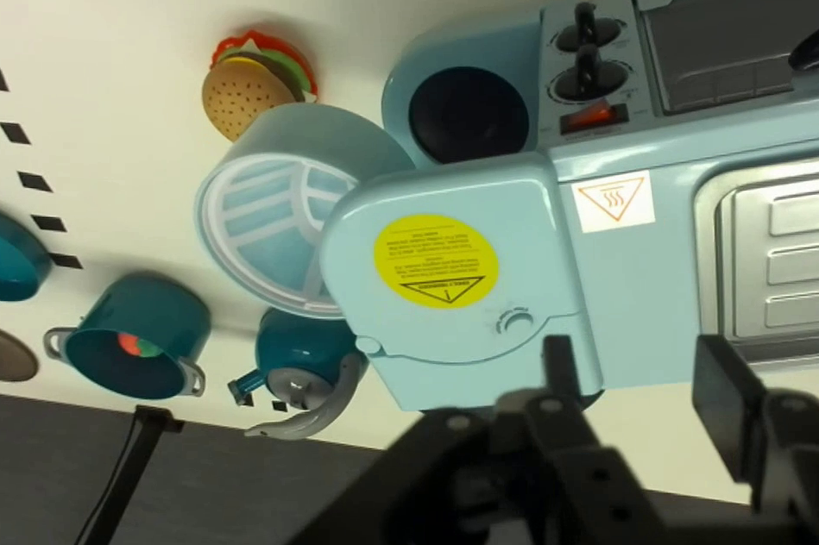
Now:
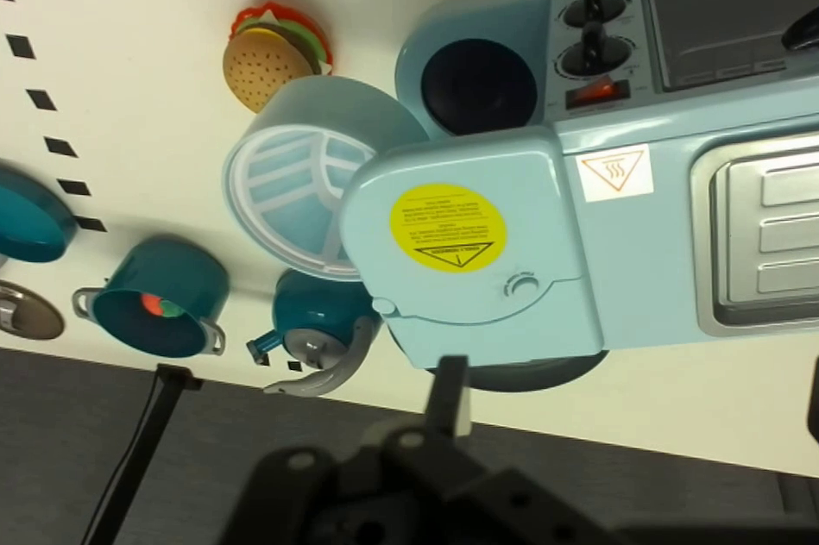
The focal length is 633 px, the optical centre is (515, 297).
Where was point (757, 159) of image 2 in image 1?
[764, 186]
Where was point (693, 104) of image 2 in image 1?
[696, 127]
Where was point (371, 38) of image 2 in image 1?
[357, 67]
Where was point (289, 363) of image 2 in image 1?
[273, 403]
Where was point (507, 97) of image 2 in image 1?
[499, 126]
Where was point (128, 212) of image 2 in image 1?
[105, 248]
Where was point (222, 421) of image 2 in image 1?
[205, 463]
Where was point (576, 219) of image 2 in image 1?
[573, 251]
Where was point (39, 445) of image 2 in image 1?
[13, 491]
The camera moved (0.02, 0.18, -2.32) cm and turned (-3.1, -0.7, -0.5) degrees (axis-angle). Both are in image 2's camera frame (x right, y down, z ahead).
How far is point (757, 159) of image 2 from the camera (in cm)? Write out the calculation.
In image 1: (764, 186)
Lens distortion: small
Corrected for the turn = (764, 186) rotated by (3.1, 0.7, 0.5) degrees = (777, 152)
Disparity in x = 777 - 757 = 20 px
Pixels from centre = 777 - 515 = 262 px
Depth = (focal length * move right - pixels from centre * move ahead) / disparity = (633 * 0.02 - 262 * (-2.32)) / 20 = (12.66 - (-607.84)) / 20 = 620.5 / 20 = 31.0 cm
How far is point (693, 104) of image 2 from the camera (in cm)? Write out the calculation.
In image 1: (696, 127)
Lens distortion: small
Corrected for the turn = (696, 127) rotated by (3.1, 0.7, 0.5) degrees = (709, 91)
Disparity in x = 709 - 693 = 16 px
Pixels from centre = 709 - 515 = 194 px
Depth = (focal length * move right - pixels from centre * move ahead) / disparity = (633 * 0.02 - 194 * (-2.32)) / 16 = (12.66 - (-450.08)) / 16 = 462.74 / 16 = 28.9 cm
